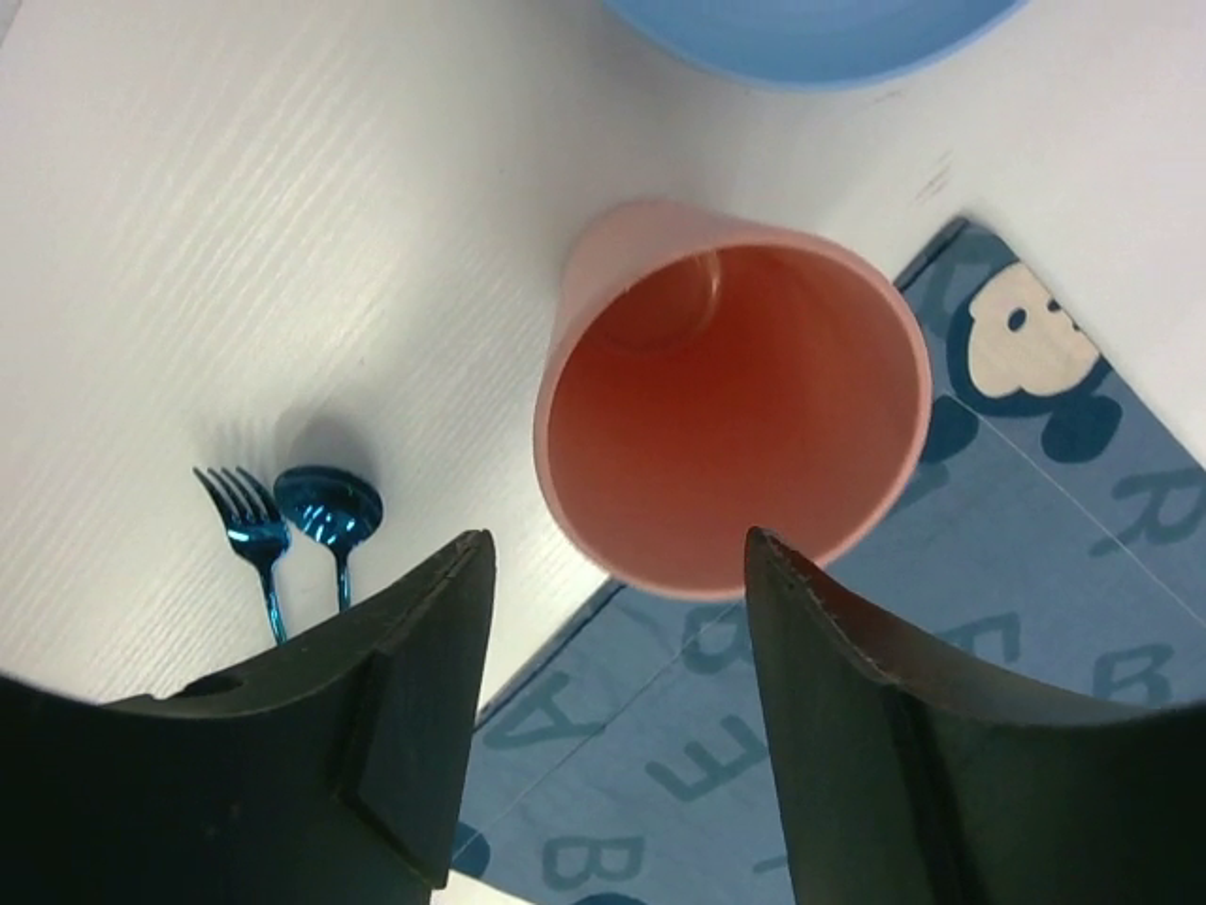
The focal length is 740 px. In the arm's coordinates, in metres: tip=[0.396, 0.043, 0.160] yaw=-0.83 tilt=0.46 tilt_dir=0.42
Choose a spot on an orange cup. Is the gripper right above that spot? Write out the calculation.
Orange cup: pixel (735, 385)
Going straight down, the gripper lands at: (590, 448)
Error right in the picture: about 0.052 m
Error up in the picture: about -0.001 m
Picture right, in the arm's axes = (cos(yaw), sin(yaw)) = (cos(-0.83), sin(-0.83)) = (0.675, -0.738)
Picture up, in the arm's axes = (-sin(yaw), cos(yaw)) = (0.738, 0.675)
Move = error right * picture right + error up * picture up = 0.052 * (0.675, -0.738) + (-0.001) * (0.738, 0.675) = (0.034, -0.039) m
New position = tip + move = (0.396, 0.043) + (0.034, -0.039) = (0.430, 0.004) m
Distance to move = sqrt(0.034^2 + (-0.039)^2) = 0.052 m
Lined up (within 0.02 m)? 0.052 >= 0.02, so no
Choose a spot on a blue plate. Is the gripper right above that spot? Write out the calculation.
Blue plate: pixel (767, 42)
Going straight down, the gripper lands at: (590, 448)
Error right in the picture: about 0.067 m
Error up in the picture: about 0.100 m
Picture right, in the arm's axes = (cos(yaw), sin(yaw)) = (cos(-0.83), sin(-0.83)) = (0.675, -0.738)
Picture up, in the arm's axes = (-sin(yaw), cos(yaw)) = (0.738, 0.675)
Move = error right * picture right + error up * picture up = 0.067 * (0.675, -0.738) + 0.100 * (0.738, 0.675) = (0.119, 0.018) m
New position = tip + move = (0.396, 0.043) + (0.119, 0.018) = (0.515, 0.061) m
Distance to move = sqrt(0.119^2 + 0.018^2) = 0.120 m
Lined up (within 0.02 m)? 0.120 >= 0.02, so no
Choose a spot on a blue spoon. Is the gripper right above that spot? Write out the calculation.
Blue spoon: pixel (332, 504)
Going straight down, the gripper lands at: (590, 448)
Error right in the picture: about -0.090 m
Error up in the picture: about -0.050 m
Picture right, in the arm's axes = (cos(yaw), sin(yaw)) = (cos(-0.83), sin(-0.83)) = (0.675, -0.738)
Picture up, in the arm's axes = (-sin(yaw), cos(yaw)) = (0.738, 0.675)
Move = error right * picture right + error up * picture up = -0.090 * (0.675, -0.738) + (-0.050) * (0.738, 0.675) = (-0.098, 0.033) m
New position = tip + move = (0.396, 0.043) + (-0.098, 0.033) = (0.298, 0.076) m
Distance to move = sqrt((-0.098)^2 + 0.033^2) = 0.103 m
Lined up (within 0.02 m)? 0.103 >= 0.02, so no
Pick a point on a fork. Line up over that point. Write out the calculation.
Fork: pixel (253, 523)
Going straight down, the gripper lands at: (590, 448)
Error right in the picture: about -0.127 m
Error up in the picture: about -0.064 m
Picture right, in the arm's axes = (cos(yaw), sin(yaw)) = (cos(-0.83), sin(-0.83)) = (0.675, -0.738)
Picture up, in the arm's axes = (-sin(yaw), cos(yaw)) = (0.738, 0.675)
Move = error right * picture right + error up * picture up = -0.127 * (0.675, -0.738) + (-0.064) * (0.738, 0.675) = (-0.133, 0.051) m
New position = tip + move = (0.396, 0.043) + (-0.133, 0.051) = (0.263, 0.094) m
Distance to move = sqrt((-0.133)^2 + 0.051^2) = 0.142 m
Lined up already (within 0.02 m)? 0.142 >= 0.02, so no
